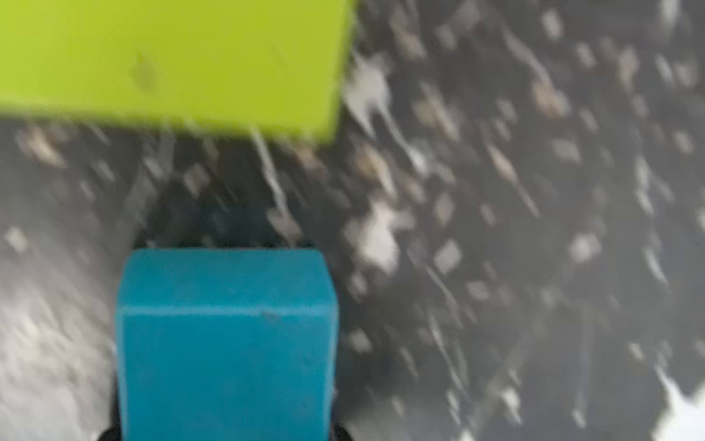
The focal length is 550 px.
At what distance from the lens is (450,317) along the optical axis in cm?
9.4

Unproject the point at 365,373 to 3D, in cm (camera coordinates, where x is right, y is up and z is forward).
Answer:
(0.1, -2.3, 9.5)

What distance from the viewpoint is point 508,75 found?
0.257ft

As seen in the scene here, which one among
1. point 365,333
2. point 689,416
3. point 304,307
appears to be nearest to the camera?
point 304,307

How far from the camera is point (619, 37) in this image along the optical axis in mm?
80

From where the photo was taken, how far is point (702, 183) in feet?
0.30

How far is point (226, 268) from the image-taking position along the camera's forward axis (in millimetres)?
73

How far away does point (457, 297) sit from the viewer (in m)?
0.09

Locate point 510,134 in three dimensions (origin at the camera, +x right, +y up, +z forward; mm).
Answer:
(21, 12, 82)

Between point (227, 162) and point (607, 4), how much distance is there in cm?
5.3

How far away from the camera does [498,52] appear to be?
0.08 m

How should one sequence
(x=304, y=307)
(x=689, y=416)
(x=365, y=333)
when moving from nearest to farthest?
1. (x=304, y=307)
2. (x=365, y=333)
3. (x=689, y=416)

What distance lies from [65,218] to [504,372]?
0.07 m

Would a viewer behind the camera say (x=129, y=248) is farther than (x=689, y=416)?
No

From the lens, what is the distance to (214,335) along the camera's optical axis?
2.69 inches

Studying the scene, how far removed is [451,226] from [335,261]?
1.8cm

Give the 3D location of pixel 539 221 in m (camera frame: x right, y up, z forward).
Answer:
(0.026, 0.001, 0.089)

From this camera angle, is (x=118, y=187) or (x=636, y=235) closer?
(x=118, y=187)

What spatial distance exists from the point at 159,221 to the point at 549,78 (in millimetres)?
57

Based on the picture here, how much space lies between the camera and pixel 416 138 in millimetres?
79

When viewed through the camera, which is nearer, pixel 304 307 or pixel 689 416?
pixel 304 307

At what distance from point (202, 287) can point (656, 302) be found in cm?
7.2

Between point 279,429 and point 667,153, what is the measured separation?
65 millimetres
